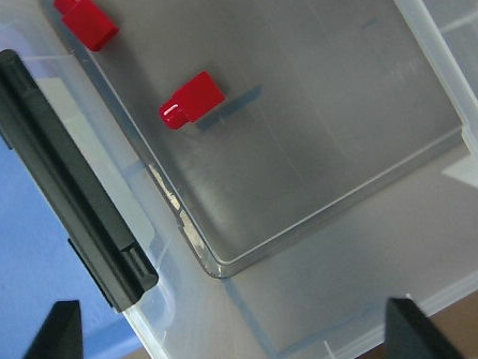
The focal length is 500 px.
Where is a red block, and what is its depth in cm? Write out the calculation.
Pixel: (89, 23)
Opposite edges: (70, 29), (95, 4)
Apparent span = √((95 - 70)² + (29 - 4)²) = 35 px
True span ≈ 3.1 cm
Depth = focal length × true span / apparent span = 500 × 3.1 / 35 = 44.3 cm
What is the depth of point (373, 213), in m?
0.480
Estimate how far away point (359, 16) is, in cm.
46.4
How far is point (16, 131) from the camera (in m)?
0.307
